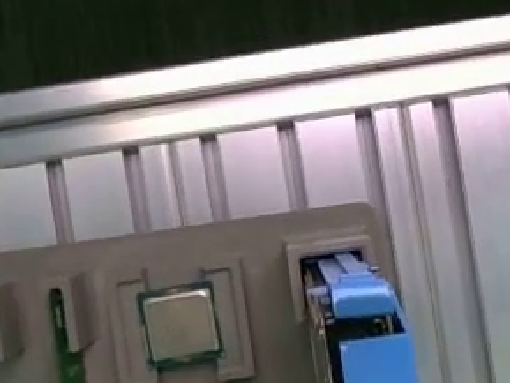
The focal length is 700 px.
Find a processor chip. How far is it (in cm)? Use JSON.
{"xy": [179, 318], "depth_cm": 33.0}
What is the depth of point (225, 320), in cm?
33.4
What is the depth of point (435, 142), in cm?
35.3
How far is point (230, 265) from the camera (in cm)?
33.3
